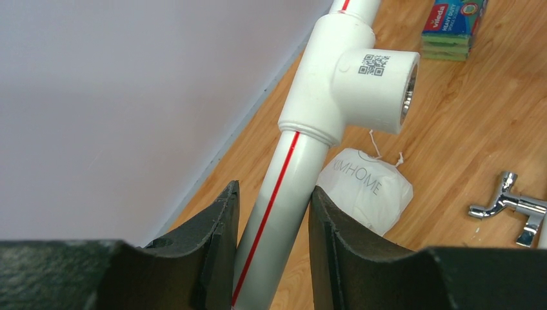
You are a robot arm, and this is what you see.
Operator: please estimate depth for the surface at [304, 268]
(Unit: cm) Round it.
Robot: Close to 51 centimeters.
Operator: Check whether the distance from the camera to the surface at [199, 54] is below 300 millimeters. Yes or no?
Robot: No
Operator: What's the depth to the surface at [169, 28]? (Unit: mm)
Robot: That's 483 millimeters.
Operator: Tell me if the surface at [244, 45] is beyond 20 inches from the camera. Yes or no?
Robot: Yes
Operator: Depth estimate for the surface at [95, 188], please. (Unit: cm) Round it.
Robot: It's 55 centimeters away.
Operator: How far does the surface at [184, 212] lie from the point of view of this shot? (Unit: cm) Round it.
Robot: 69 centimeters, roughly.
